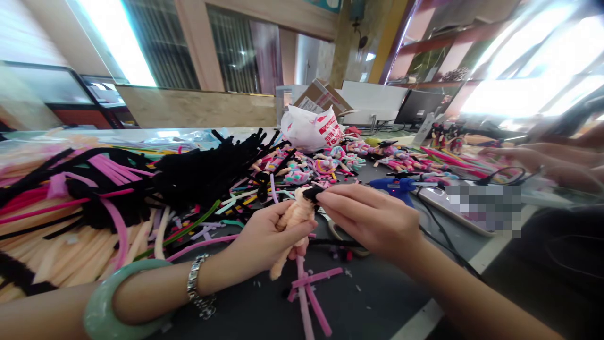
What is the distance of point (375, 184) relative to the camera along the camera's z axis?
1.151 ft

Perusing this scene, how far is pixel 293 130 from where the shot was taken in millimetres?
453

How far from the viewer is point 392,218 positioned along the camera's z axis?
11.3 centimetres

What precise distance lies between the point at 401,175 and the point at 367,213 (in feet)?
1.308

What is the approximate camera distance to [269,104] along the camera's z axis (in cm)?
225.4

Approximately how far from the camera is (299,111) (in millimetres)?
457

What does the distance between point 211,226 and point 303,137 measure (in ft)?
1.248

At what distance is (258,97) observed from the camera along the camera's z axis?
2.138m

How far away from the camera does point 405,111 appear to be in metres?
1.177

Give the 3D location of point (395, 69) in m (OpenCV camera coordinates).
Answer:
(1.013, -1.512, 1.655)

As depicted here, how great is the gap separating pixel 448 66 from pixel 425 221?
6.256ft

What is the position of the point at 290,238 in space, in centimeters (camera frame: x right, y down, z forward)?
(-1.5, 9.5, 15.7)

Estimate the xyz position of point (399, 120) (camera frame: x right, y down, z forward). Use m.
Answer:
(0.785, -0.562, 1.222)

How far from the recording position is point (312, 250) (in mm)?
219

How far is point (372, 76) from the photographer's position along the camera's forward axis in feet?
6.051
